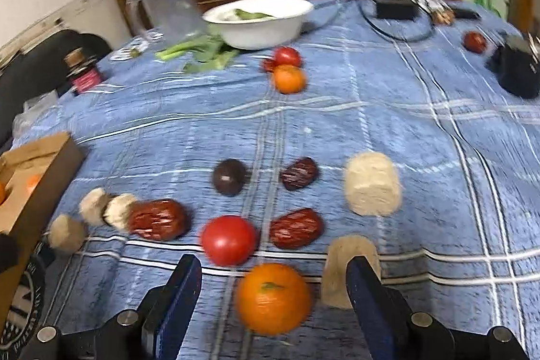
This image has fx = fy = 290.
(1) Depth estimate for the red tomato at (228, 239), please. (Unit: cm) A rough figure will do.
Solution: 16 cm
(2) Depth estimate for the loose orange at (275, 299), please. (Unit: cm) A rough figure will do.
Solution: 12 cm
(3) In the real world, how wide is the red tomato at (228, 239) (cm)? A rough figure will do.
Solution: 3 cm
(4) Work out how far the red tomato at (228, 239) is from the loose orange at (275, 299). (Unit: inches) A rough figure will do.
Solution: 2 in
